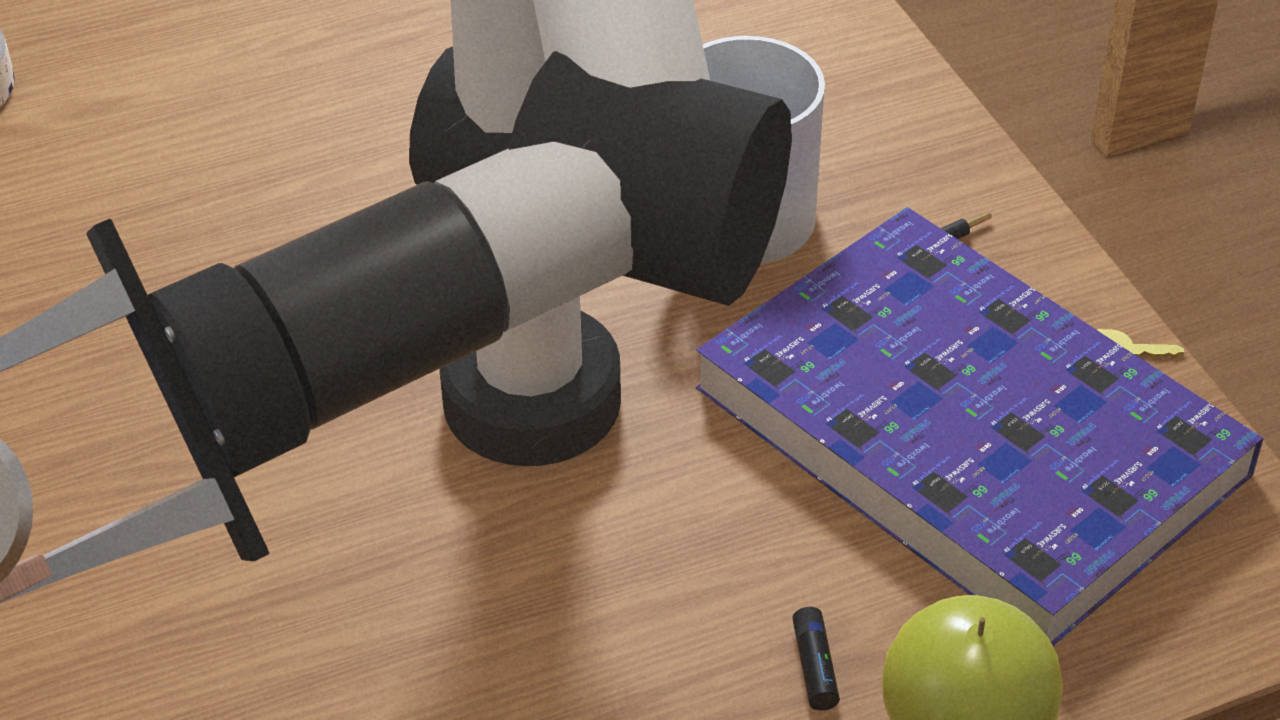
Seen from the camera, of point x=1092, y=387 and point x=1129, y=257 the further one is point x=1129, y=257.
In this image, the depth of the battery near x=815, y=659 is roughly 1.031 metres.
The camera is separated from the book near x=978, y=421 by 1.115 metres.
Looking through the camera, point x=807, y=369 is about 1.141 metres away.
Measured from the camera, point x=113, y=341 is 1.199 metres away.
The distance from the camera to point x=585, y=678 is 1.041 metres.
Measured from the camera, point x=433, y=174 is 1.024 metres away.
From the lens, point x=1148, y=546 is about 1.079 metres away.
